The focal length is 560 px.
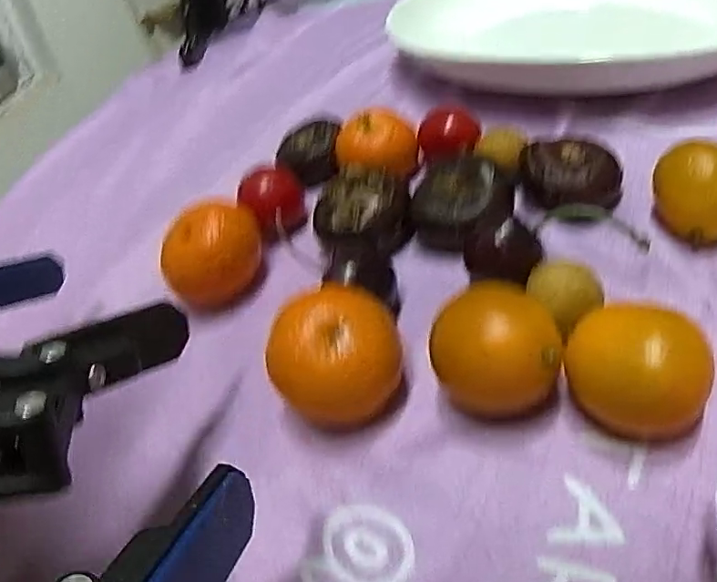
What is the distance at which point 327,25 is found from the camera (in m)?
0.494

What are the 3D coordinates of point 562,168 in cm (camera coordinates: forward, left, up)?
(20.0, -7.6, 4.8)

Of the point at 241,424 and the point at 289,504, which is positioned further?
the point at 241,424

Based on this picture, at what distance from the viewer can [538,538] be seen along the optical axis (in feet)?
0.415

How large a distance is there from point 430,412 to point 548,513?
48 millimetres

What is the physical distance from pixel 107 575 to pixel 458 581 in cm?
8.7

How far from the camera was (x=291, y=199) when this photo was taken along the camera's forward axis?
0.244m

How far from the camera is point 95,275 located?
292 millimetres

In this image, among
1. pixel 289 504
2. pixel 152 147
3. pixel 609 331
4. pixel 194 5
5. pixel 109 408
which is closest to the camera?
pixel 609 331

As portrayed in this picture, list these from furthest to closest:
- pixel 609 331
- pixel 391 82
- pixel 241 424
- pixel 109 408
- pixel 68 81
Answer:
1. pixel 68 81
2. pixel 391 82
3. pixel 109 408
4. pixel 241 424
5. pixel 609 331

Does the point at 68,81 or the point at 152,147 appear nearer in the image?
the point at 152,147

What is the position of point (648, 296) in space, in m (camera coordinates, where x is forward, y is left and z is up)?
(0.166, -0.094, -0.001)

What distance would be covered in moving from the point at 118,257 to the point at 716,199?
0.290m

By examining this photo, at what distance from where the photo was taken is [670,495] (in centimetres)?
12.0

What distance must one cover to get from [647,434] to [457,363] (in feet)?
0.175

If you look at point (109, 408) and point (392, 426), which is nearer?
point (392, 426)

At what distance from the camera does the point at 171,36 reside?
143.4 cm

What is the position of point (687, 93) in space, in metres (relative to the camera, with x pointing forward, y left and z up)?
(0.244, -0.167, 0.108)

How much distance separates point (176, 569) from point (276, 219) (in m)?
0.178

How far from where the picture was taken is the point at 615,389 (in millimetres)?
125

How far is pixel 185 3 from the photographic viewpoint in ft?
1.757

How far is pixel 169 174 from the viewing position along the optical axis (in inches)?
13.57

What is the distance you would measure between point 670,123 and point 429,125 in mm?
117
